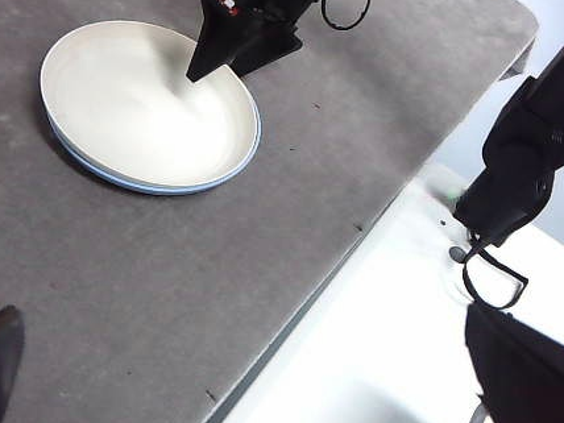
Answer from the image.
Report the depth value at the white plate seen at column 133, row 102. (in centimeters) About 56.1cm.
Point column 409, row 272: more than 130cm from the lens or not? No.
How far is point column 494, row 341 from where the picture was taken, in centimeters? About 11.1cm.
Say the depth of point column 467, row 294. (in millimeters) About 565mm.
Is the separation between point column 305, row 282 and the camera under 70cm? Yes.
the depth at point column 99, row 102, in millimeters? About 544mm.
